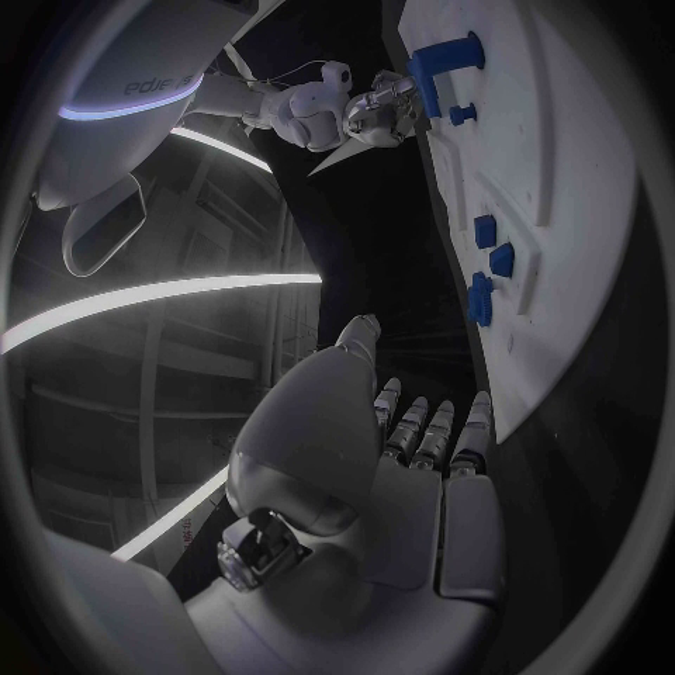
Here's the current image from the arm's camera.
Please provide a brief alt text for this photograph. A wide-angle view from a robot's wrist shows mechanical hands beside a pale surface holding several small objects.
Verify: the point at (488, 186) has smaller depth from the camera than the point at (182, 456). Yep
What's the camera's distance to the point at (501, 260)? The z-distance from the camera to the point at (501, 260) is 0.09 m.
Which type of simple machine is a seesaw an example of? A lever
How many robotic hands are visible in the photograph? Two hands
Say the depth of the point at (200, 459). The z-distance from the camera to the point at (200, 459) is 1.94 m.
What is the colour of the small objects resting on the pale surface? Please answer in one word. Blue
